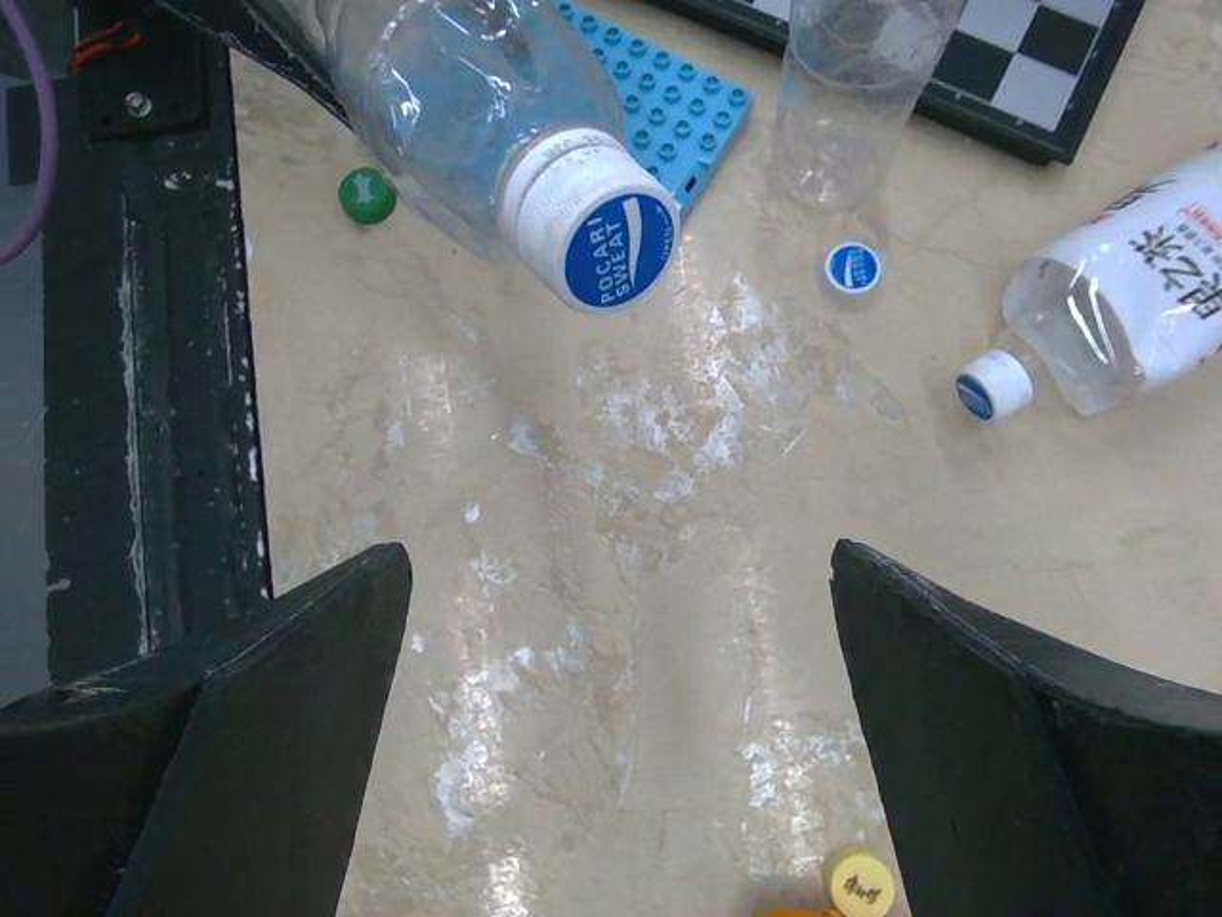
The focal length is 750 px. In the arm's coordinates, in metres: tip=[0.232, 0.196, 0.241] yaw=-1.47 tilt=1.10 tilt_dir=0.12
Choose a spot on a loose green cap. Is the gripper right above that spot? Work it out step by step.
Loose green cap: pixel (367, 193)
Spot straight below the gripper: (638, 610)
Gap right in the image ≈ -0.148 m
Gap up in the image ≈ 0.223 m
Image right, in the arm's axes = (cos(yaw), sin(yaw)) = (cos(-1.47), sin(-1.47)) = (0.101, -0.995)
Image up, in the arm's axes = (-sin(yaw), cos(yaw)) = (0.995, 0.101)
Move = gap right * image right + gap up * image up = -0.148 * (0.101, -0.995) + 0.223 * (0.995, 0.101) = (0.207, 0.170) m
New position = tip + move = (0.232, 0.196) + (0.207, 0.170) = (0.439, 0.366) m
Distance to move = sqrt(0.207^2 + 0.170^2) = 0.268 m
Lined up (within 0.02 m)? 0.268 >= 0.02, so no
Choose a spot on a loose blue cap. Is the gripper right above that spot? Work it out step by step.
Loose blue cap: pixel (854, 268)
Spot straight below the gripper: (638, 610)
Gap right in the image ≈ 0.113 m
Gap up in the image ≈ 0.174 m
Image right, in the arm's axes = (cos(yaw), sin(yaw)) = (cos(-1.47), sin(-1.47)) = (0.101, -0.995)
Image up, in the arm's axes = (-sin(yaw), cos(yaw)) = (0.995, 0.101)
Move = gap right * image right + gap up * image up = 0.113 * (0.101, -0.995) + 0.174 * (0.995, 0.101) = (0.185, -0.095) m
New position = tip + move = (0.232, 0.196) + (0.185, -0.095) = (0.417, 0.101) m
Distance to move = sqrt(0.185^2 + (-0.095)^2) = 0.208 m
Lined up (within 0.02 m)? 0.208 >= 0.02, so no
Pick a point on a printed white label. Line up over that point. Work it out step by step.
Printed white label: pixel (1146, 287)
Spot straight below the gripper: (638, 610)
Gap right in the image ≈ 0.223 m
Gap up in the image ≈ 0.134 m
Image right, in the arm's axes = (cos(yaw), sin(yaw)) = (cos(-1.47), sin(-1.47)) = (0.101, -0.995)
Image up, in the arm's axes = (-sin(yaw), cos(yaw)) = (0.995, 0.101)
Move = gap right * image right + gap up * image up = 0.223 * (0.101, -0.995) + 0.134 * (0.995, 0.101) = (0.156, -0.208) m
New position = tip + move = (0.232, 0.196) + (0.156, -0.208) = (0.388, -0.012) m
Distance to move = sqrt(0.156^2 + (-0.208)^2) = 0.260 m
Lined up before moving (within 0.02 m)? 0.260 >= 0.02, so no
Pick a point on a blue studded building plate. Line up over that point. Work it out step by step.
Blue studded building plate: pixel (673, 86)
Spot straight below the gripper: (638, 610)
Gap right in the image ≈ 0.020 m
Gap up in the image ≈ 0.278 m
Image right, in the arm's axes = (cos(yaw), sin(yaw)) = (cos(-1.47), sin(-1.47)) = (0.101, -0.995)
Image up, in the arm's axes = (-sin(yaw), cos(yaw)) = (0.995, 0.101)
Move = gap right * image right + gap up * image up = 0.020 * (0.101, -0.995) + 0.278 * (0.995, 0.101) = (0.279, 0.008) m
New position = tip + move = (0.232, 0.196) + (0.279, 0.008) = (0.511, 0.204) m
Distance to move = sqrt(0.279^2 + 0.008^2) = 0.279 m
Lined up before moving (within 0.02 m)? 0.279 >= 0.02, so no
